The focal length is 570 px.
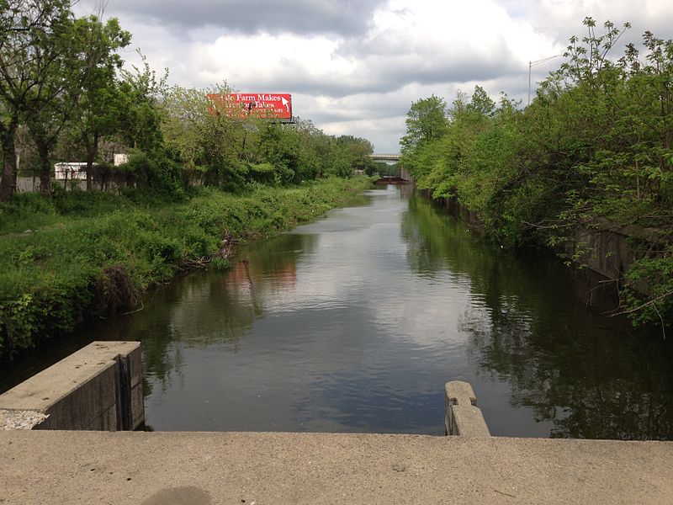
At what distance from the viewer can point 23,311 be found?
12.5 metres

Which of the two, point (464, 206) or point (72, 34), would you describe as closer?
point (72, 34)

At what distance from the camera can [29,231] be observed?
64.6ft

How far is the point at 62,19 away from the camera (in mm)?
22438

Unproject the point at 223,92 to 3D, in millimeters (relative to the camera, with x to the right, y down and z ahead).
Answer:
(-9647, -13663, 48406)

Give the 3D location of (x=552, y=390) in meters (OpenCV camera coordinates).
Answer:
(4.06, 2.59, 10.68)

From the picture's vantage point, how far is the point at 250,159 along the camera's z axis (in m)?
57.4

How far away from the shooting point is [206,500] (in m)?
4.71

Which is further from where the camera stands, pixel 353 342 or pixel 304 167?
pixel 304 167

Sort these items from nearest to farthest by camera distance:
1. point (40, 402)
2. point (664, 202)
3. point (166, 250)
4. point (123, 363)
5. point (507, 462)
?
point (507, 462)
point (40, 402)
point (123, 363)
point (664, 202)
point (166, 250)

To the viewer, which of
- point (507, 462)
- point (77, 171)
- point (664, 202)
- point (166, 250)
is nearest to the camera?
point (507, 462)

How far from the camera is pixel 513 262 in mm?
24469

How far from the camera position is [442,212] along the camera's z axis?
173ft

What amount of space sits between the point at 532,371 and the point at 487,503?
24.9 ft

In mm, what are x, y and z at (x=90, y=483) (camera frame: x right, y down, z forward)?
(-2182, 2048, 5035)

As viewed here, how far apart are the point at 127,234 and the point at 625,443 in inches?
707

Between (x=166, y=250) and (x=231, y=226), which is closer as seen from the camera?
(x=166, y=250)

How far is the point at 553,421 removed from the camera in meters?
9.50

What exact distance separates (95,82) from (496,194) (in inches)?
722

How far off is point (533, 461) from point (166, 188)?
31.5m

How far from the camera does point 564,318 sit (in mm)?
15383

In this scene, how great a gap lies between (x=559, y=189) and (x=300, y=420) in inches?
513

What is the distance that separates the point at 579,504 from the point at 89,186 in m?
28.9
